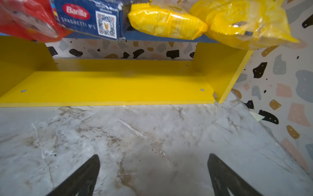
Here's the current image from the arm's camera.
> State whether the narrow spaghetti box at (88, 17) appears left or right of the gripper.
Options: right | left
left
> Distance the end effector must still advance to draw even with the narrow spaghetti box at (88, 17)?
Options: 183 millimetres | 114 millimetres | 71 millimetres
71 millimetres
